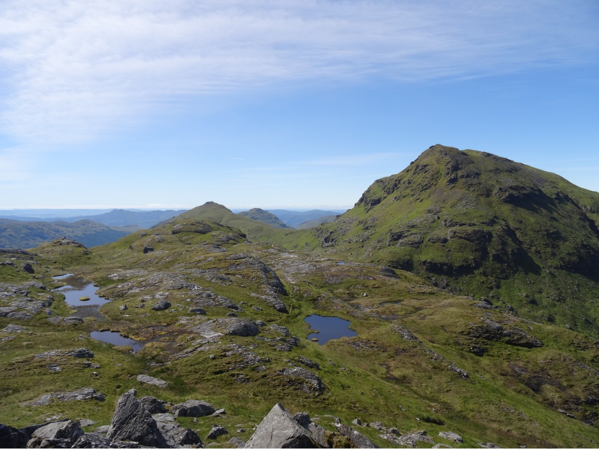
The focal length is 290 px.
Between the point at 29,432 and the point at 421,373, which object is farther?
the point at 421,373

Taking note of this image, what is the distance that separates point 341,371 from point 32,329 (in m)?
66.8

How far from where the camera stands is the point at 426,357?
75.0 meters

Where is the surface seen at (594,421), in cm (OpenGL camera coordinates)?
(6544, -4364, -6331)

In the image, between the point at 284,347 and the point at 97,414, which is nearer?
the point at 97,414

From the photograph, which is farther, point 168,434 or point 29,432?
point 168,434

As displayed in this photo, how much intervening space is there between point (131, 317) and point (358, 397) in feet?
201

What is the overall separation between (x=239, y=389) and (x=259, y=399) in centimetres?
416

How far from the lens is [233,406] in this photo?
42.1 metres

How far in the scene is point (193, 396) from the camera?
4347 centimetres

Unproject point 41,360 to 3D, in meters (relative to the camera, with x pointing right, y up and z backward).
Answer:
(-42.78, -22.53, -47.31)

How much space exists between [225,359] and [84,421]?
80.4 ft

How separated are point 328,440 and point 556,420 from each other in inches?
2462

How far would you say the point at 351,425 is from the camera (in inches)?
1639

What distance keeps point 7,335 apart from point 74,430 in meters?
52.2

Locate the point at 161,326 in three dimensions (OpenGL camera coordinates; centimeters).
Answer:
(-3394, -2510, -7025)

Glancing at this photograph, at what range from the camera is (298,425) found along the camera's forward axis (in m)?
25.8

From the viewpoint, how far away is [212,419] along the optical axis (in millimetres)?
37344

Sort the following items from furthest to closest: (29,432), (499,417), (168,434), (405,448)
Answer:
(499,417), (405,448), (168,434), (29,432)

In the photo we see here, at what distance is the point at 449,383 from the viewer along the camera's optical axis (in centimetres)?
6512

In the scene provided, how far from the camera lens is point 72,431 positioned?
22.0 metres

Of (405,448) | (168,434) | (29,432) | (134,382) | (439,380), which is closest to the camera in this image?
(29,432)

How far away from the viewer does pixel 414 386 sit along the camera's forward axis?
64.8m
